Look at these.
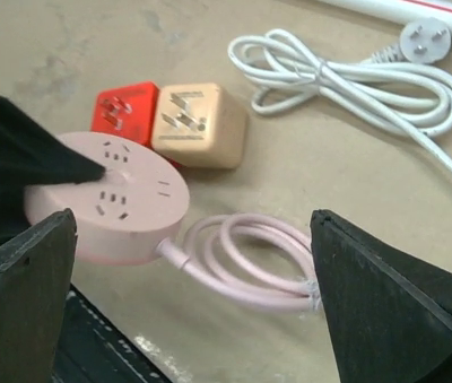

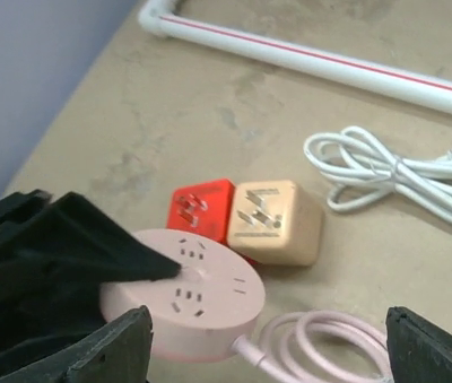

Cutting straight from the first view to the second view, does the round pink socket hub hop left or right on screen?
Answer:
right
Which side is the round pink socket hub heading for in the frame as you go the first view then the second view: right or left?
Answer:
right
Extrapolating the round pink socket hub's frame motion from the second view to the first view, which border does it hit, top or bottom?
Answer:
top
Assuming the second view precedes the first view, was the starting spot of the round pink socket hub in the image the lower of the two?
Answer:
yes
